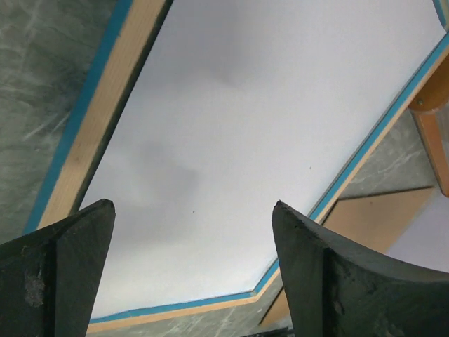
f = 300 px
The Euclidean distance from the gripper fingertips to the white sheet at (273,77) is 148 millimetres.
